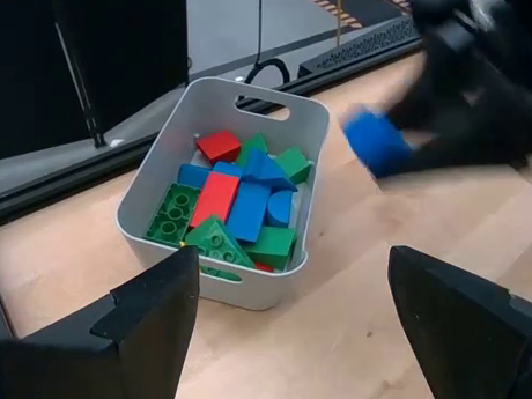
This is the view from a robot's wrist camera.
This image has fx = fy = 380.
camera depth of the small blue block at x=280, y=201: 35.0 cm
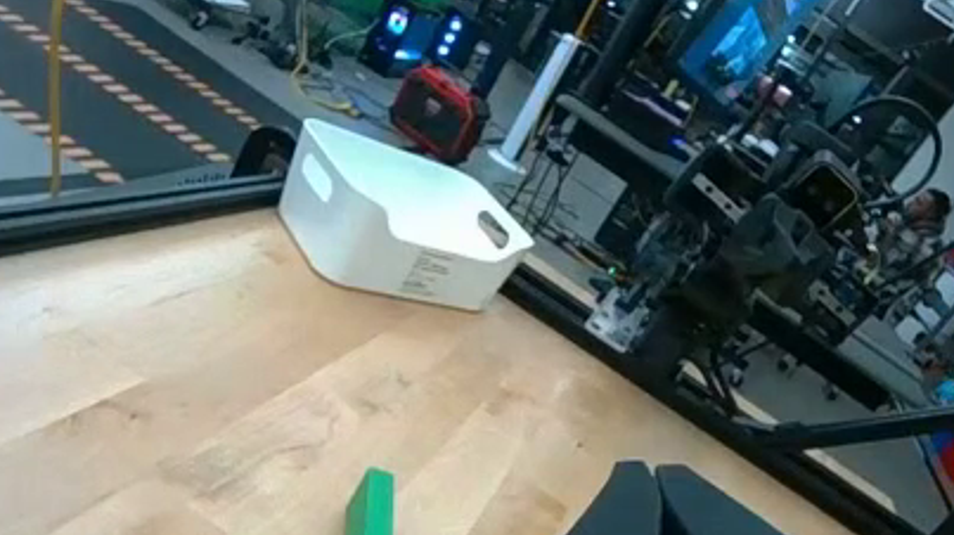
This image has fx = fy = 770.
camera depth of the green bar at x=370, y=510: 38.2 cm
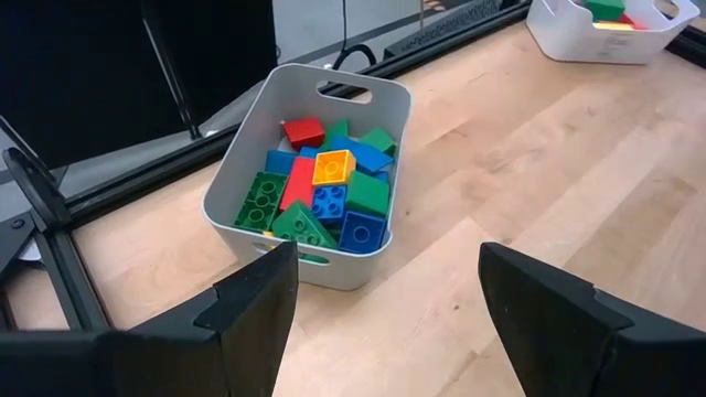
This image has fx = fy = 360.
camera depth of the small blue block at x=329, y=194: 31.4 cm
